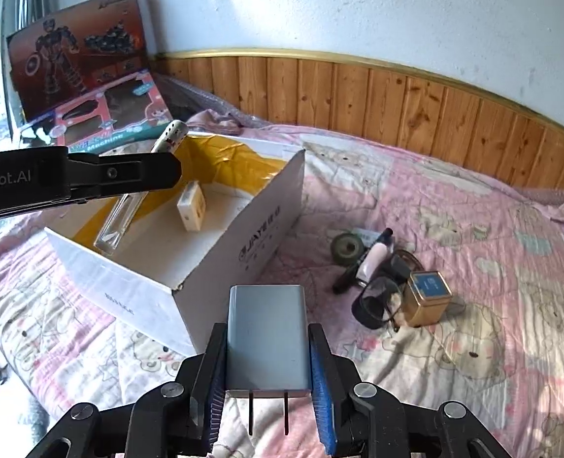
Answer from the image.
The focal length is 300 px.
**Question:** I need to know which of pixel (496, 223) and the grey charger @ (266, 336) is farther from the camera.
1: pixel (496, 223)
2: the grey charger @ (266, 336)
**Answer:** 1

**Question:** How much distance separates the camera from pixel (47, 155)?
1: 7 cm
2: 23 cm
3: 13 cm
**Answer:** 1

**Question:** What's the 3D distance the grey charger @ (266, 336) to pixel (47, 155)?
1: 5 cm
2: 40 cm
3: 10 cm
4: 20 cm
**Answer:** 3

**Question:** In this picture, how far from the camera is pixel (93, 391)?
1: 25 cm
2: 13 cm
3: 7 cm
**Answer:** 1

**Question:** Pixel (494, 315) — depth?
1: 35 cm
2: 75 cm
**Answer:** 1

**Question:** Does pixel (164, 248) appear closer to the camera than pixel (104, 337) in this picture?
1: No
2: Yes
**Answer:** 1

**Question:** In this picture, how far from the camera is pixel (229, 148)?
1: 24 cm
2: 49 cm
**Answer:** 2

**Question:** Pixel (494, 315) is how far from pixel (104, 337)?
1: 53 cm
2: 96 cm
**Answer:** 1

